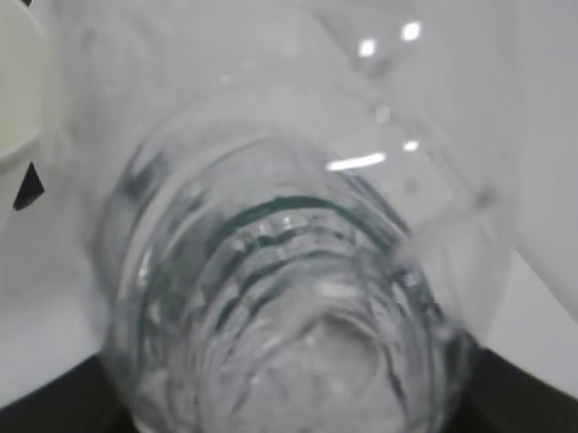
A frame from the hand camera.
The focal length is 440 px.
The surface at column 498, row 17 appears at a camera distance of 413 mm.
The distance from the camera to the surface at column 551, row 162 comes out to 437 mm.
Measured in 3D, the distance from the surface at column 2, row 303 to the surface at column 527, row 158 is 455 mm.
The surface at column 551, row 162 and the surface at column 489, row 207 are 70 mm apart.
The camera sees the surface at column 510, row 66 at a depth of 422 mm.
